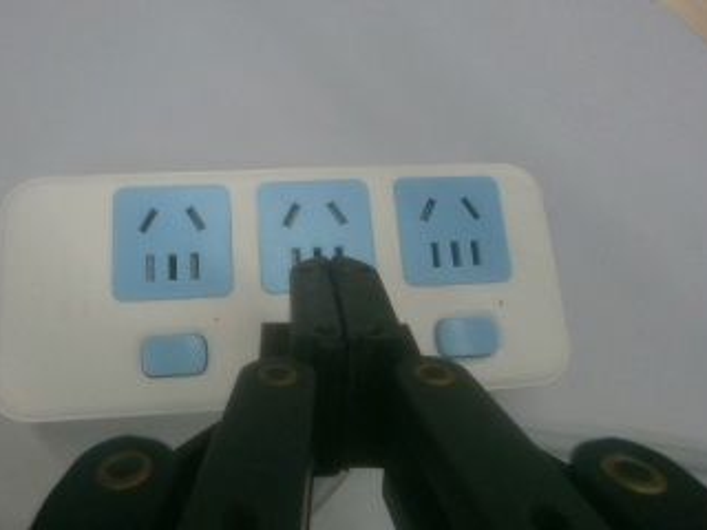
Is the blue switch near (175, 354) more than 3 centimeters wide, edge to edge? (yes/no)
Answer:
no
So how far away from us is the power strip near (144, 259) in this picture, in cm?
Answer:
about 14 centimeters
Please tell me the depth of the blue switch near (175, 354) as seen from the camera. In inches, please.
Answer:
about 5 inches
